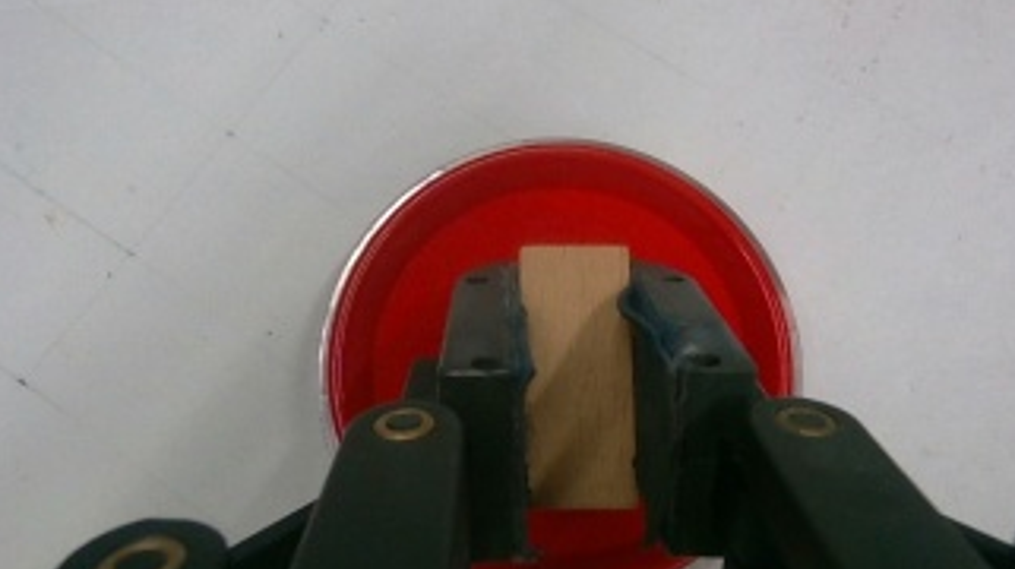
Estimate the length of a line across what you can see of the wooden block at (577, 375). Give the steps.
Physical span ≈ 3.7 cm
Opposite edges: (573, 249), (583, 508)
Span in pixels = √((583 - 573)² + (508 - 249)²) = 259 px
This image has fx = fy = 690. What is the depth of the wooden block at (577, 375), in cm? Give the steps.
Distance from the camera = focal length × physical span / span in pixels = 690 × 3.7 / 259 = 9.9 cm
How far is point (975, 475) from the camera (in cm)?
12.4
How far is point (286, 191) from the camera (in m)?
0.13
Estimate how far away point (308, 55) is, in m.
0.14
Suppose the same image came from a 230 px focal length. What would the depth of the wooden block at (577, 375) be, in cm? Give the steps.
Distance from the camera = focal length × physical span / span in pixels = 230 × 3.7 / 259 = 3.3 cm
